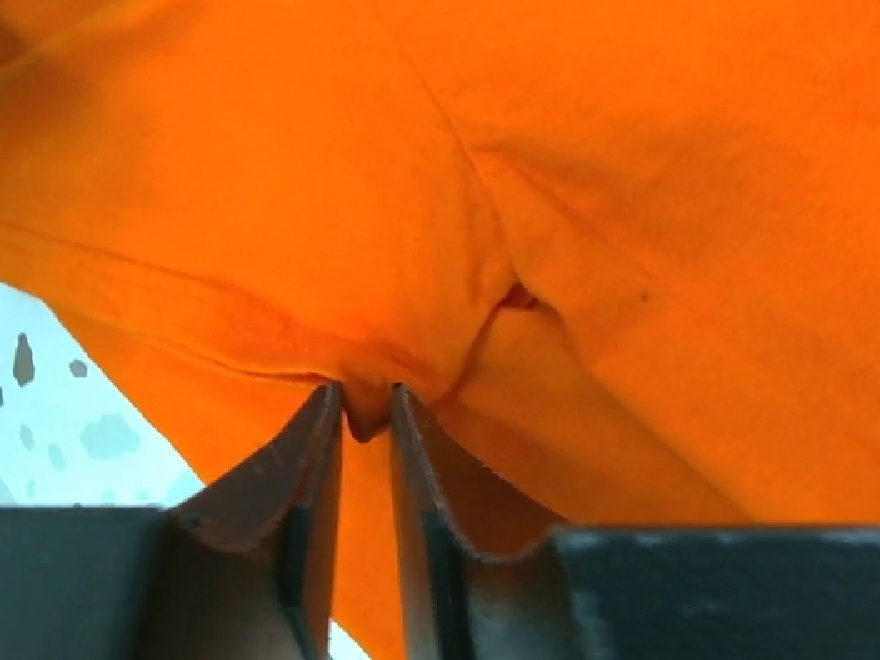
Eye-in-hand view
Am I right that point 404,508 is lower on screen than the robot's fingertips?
Yep.
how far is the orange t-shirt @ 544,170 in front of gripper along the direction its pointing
It's 1.1 in.
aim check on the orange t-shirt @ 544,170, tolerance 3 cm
Nope
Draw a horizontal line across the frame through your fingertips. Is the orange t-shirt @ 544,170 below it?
Nope.
